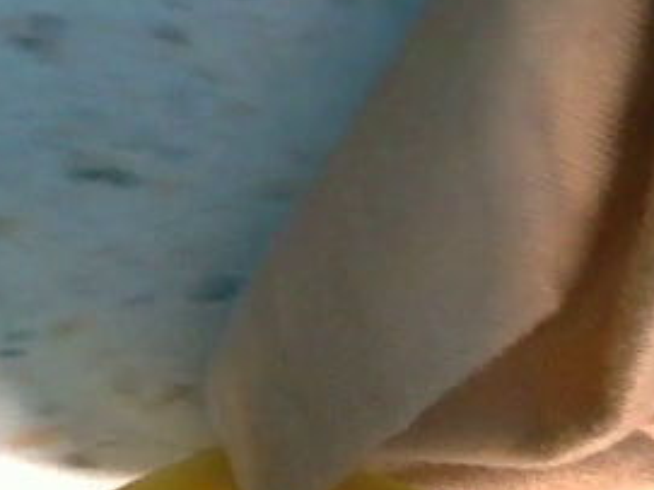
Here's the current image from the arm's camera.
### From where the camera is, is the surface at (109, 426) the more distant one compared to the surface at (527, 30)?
Yes

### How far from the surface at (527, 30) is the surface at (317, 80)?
Roughly 0.6 inches.

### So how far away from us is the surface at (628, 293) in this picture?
It's 3.3 inches away.

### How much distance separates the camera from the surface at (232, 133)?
I'd say 2.9 inches.

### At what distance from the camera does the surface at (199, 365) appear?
About 3.5 inches.

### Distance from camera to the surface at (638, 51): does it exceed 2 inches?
Yes

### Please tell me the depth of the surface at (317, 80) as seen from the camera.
Around 2.8 inches.

